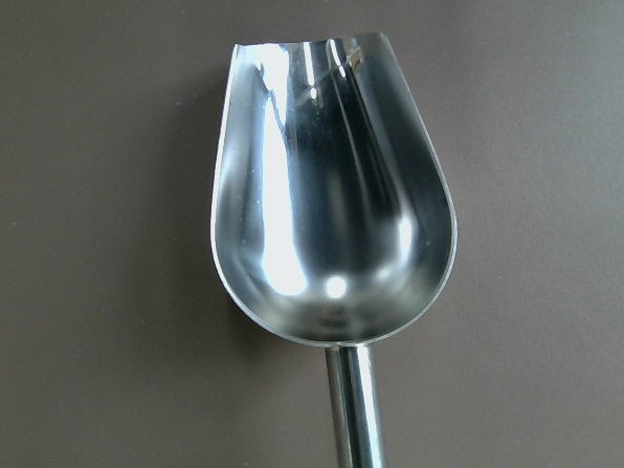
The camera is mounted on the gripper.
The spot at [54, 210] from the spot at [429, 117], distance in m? 0.189 m
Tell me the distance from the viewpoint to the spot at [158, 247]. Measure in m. 0.235 m
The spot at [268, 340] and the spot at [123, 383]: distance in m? 0.072 m
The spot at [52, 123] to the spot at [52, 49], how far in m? 0.038 m
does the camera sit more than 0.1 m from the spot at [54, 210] Yes
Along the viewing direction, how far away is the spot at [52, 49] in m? 0.243 m
